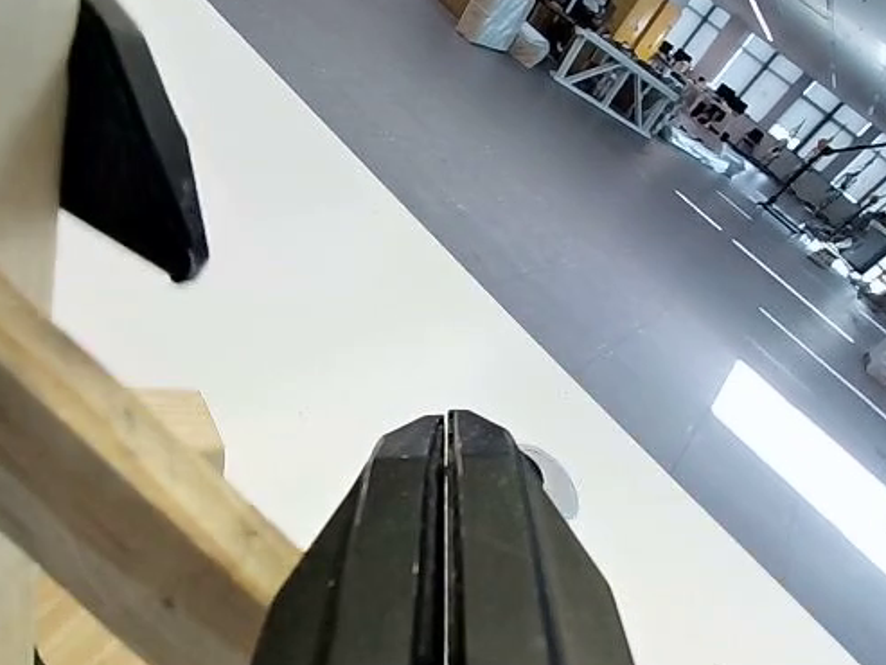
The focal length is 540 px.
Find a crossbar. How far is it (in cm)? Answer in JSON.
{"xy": [53, 430], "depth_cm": 7.7}
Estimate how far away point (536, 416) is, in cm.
41.8
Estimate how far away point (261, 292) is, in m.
0.352
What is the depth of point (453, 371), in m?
0.405
